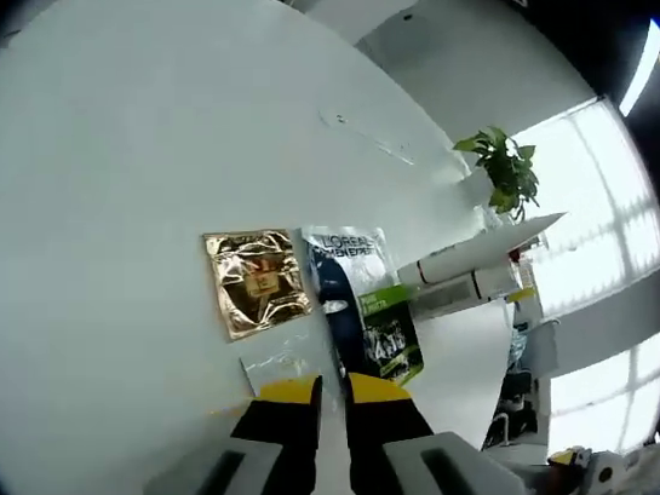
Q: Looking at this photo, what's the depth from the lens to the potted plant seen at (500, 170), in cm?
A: Roughly 80.2 cm
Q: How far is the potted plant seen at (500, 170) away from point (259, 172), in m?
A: Roughly 0.977 m
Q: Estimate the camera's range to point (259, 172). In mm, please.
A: Roughly 187 mm
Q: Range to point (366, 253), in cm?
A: Roughly 23.3 cm
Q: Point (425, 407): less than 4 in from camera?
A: No
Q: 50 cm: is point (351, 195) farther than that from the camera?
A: No
